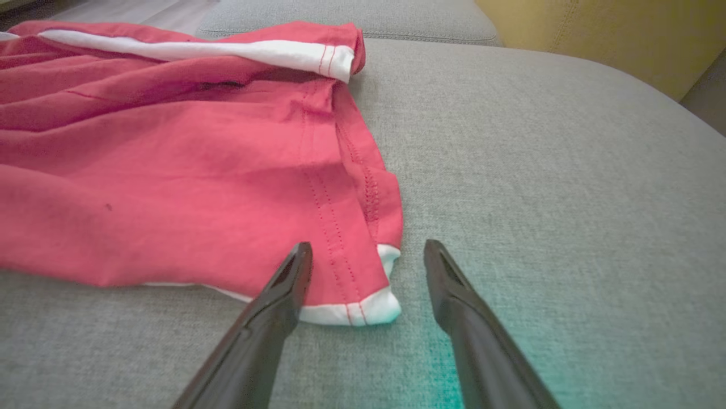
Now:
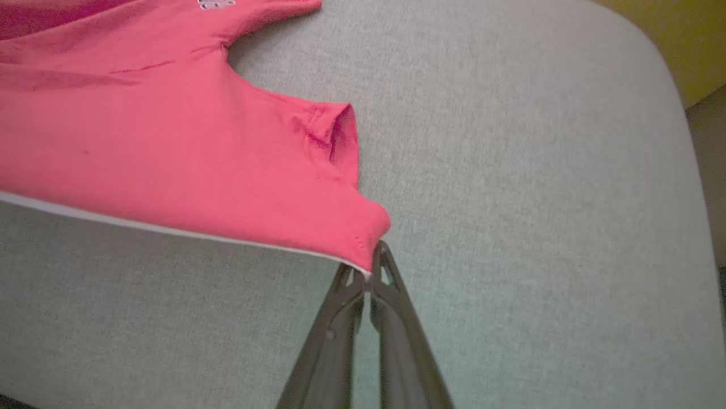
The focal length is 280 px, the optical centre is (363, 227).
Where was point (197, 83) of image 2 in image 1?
[226, 116]
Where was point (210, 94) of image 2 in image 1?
[248, 122]
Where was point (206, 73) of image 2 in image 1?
[235, 106]
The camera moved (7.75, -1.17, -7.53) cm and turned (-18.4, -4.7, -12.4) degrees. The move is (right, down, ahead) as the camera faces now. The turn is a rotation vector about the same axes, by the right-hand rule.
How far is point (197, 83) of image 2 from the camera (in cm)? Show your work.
Match in image 1: (226, 116)
Lens distortion: small
Without the rotation = (226, 116) rotated by (18.4, 4.7, 12.4) degrees = (268, -33)
Shift in y = -33 − 83 = -116 px
Pixels from centre = -33 − 227 = -260 px
Depth = (focal length × move down − pixels from centre × move ahead) ÷ shift = (280 × (-1.17) − (-260) × (-7.53)) ÷ (-116) = (-327.6 − 1957.8) ÷ (-116) = -2285.4 ÷ (-116) = 19.7 cm
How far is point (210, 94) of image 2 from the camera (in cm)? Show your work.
Match in image 1: (248, 122)
Lens distortion: small
Without the rotation = (248, 122) rotated by (18.4, 4.7, 12.4) degrees = (293, -20)
Shift in y = -20 − 94 = -114 px
Pixels from centre = -20 − 227 = -247 px
Depth = (focal length × move down − pixels from centre × move ahead) ÷ shift = (280 × (-1.17) − (-247) × (-7.53)) ÷ (-114) = (-327.6 − 1859.91) ÷ (-114) = -2187.51 ÷ (-114) = 19.2 cm
